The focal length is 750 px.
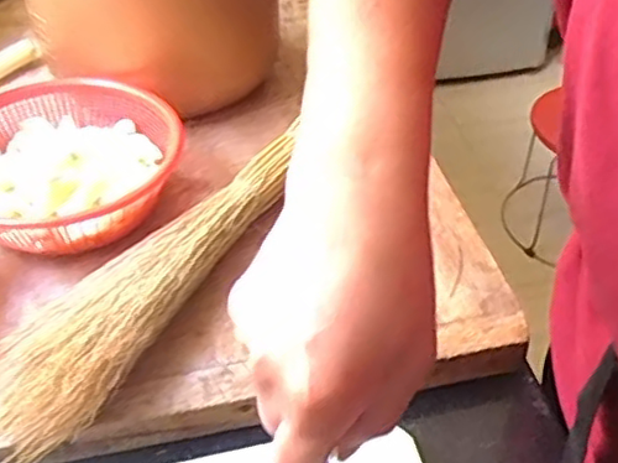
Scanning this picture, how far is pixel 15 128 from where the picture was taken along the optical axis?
2.074 ft

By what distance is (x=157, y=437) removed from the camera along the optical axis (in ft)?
1.549

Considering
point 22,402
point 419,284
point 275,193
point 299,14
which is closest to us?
point 419,284

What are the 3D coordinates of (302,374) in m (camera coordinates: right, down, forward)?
(-0.002, 0.049, 0.259)

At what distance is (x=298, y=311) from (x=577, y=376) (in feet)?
0.729

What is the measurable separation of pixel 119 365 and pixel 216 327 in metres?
0.080

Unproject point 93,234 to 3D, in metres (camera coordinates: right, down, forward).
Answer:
(-0.149, 0.003, 0.536)

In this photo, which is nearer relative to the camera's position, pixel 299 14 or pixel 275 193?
pixel 275 193

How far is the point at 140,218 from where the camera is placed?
57.0 cm

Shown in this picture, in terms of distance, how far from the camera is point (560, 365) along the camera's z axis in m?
0.439

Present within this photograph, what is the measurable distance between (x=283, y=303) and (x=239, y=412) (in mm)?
216

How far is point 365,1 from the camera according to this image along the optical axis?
29.0 centimetres

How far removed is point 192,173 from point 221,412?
0.234m

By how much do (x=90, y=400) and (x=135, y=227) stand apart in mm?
173

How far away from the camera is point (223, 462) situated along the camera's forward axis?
44.7 cm

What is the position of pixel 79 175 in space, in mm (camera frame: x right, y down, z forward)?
(-165, -40, 561)

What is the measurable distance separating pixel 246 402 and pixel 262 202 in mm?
162

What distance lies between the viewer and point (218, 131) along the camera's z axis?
0.677m

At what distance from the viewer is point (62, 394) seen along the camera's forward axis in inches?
16.70

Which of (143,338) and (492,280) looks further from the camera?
(492,280)

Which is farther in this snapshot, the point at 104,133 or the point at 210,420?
the point at 104,133

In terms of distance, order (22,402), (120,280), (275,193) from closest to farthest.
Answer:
(22,402) < (120,280) < (275,193)

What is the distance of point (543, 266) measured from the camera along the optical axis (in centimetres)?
170.2
